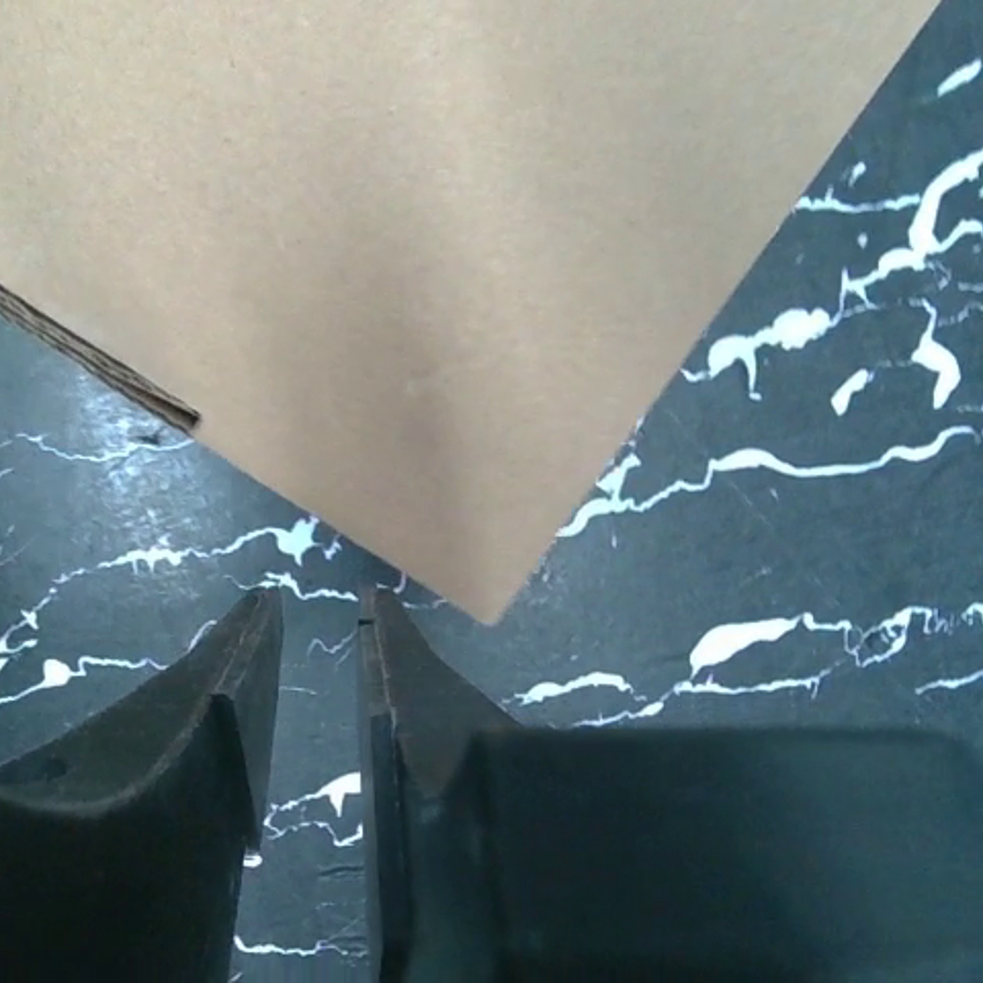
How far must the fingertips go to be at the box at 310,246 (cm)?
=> About 5.8 cm
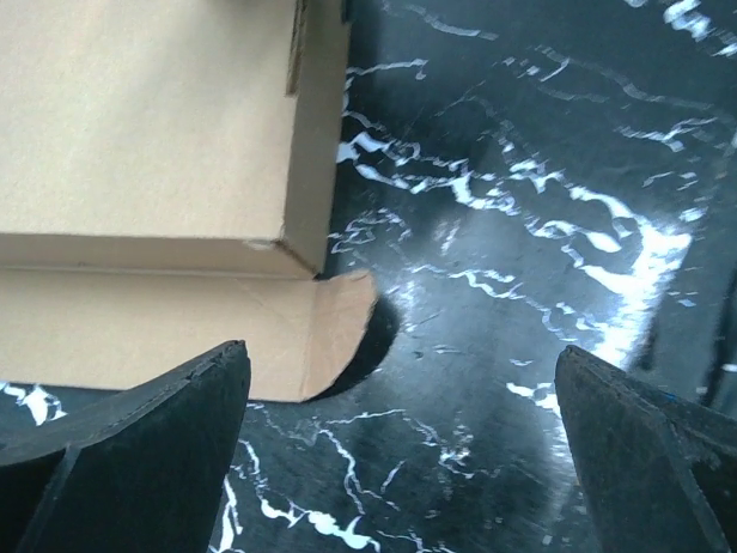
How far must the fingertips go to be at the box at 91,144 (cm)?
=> About 16.7 cm
